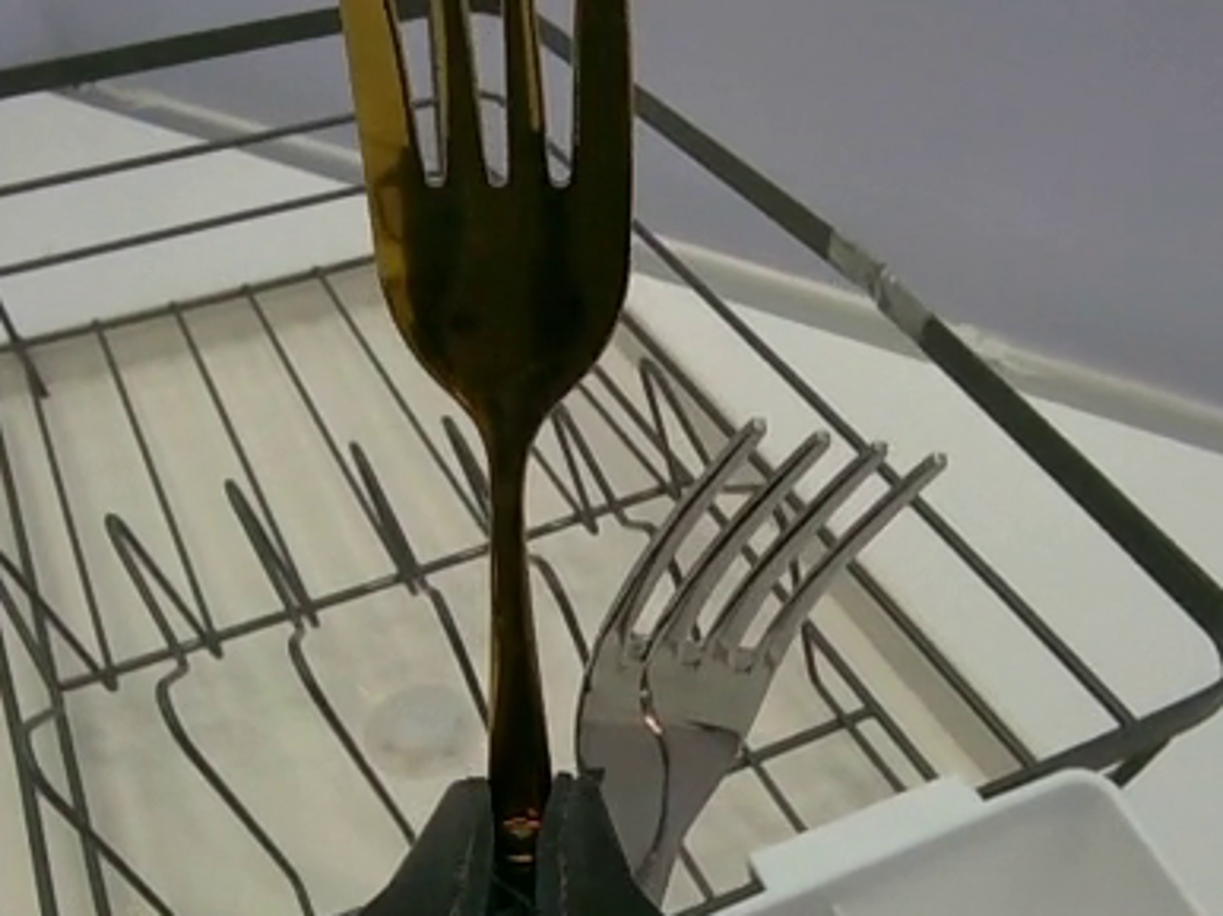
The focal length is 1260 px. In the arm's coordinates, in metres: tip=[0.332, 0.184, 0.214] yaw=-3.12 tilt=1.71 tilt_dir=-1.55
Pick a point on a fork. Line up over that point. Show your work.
Fork: pixel (499, 267)
Spot straight below the gripper: (530, 811)
Offset right in the picture: about 0.000 m
Offset up in the picture: about 0.013 m
Picture right, in the arm's axes = (cos(yaw), sin(yaw)) = (cos(-3.12), sin(-3.12)) = (-1.000, -0.022)
Picture up, in the arm's axes = (-sin(yaw), cos(yaw)) = (0.022, -1.000)
Move = offset right * picture right + offset up * picture up = 0.000 * (-1.000, -0.022) + 0.013 * (0.022, -1.000) = (0.000, -0.013) m
New position = tip + move = (0.332, 0.184) + (0.000, -0.013) = (0.332, 0.171) m
Distance to move = sqrt(0.000^2 + (-0.013)^2) = 0.013 m
Already lined up (within 0.02 m)? 0.013 < 0.02, so yes
